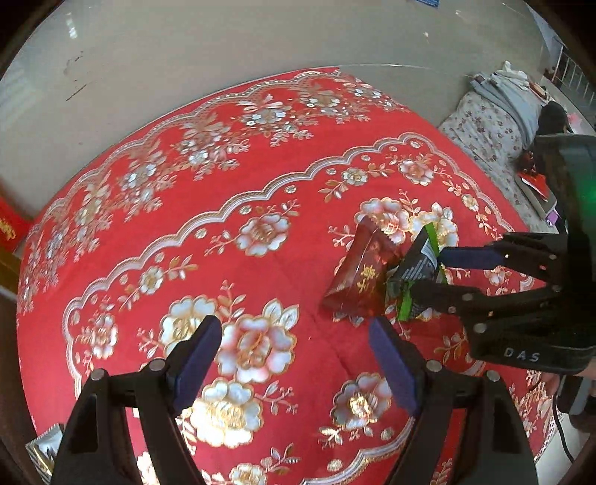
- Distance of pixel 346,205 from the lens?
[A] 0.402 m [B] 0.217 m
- [B]
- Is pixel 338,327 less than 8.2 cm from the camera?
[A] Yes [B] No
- [B]
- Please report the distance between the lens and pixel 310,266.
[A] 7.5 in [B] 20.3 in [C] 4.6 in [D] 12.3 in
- [A]
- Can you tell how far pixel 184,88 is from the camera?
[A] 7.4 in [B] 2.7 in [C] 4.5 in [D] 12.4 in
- [D]
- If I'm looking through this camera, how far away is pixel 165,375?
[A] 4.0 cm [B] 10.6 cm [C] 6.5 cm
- [C]
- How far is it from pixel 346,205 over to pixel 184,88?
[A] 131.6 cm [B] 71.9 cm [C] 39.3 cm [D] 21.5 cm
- [C]
